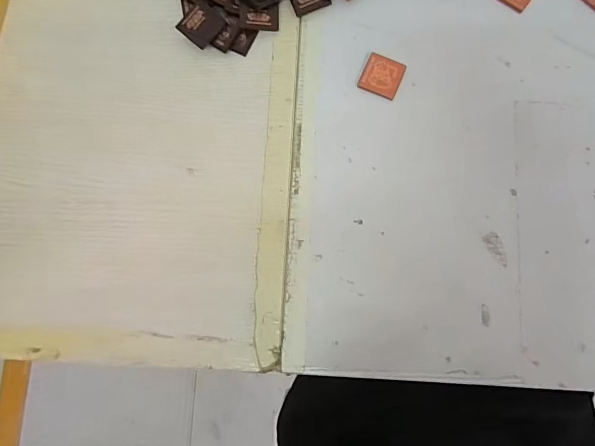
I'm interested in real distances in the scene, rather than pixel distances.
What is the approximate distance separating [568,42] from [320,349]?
340mm

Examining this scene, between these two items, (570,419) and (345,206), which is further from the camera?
(570,419)

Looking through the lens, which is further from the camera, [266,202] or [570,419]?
[570,419]

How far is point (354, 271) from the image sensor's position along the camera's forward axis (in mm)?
316

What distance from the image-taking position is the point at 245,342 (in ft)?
1.07

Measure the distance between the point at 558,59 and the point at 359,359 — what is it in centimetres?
30.7

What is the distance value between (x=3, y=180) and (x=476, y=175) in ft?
1.36

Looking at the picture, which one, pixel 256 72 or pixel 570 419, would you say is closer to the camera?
pixel 256 72

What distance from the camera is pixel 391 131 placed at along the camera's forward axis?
0.32 m

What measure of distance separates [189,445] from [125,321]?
95.4 cm

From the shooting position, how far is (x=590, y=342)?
0.29m

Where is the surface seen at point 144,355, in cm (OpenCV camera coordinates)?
(-12.2, 10.5, 33.8)

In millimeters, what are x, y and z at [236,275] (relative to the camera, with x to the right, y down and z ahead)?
(-49, 42, 333)

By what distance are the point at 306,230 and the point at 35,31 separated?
1.033 feet

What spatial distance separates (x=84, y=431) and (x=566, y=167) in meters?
1.35

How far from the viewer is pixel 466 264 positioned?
303mm

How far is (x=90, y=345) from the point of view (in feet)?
1.15

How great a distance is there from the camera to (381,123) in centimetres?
31.7

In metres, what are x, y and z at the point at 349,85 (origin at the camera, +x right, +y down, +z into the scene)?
(0.046, -0.122, 0.321)

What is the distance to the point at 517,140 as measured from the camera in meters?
0.30

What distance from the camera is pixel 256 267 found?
0.33 meters
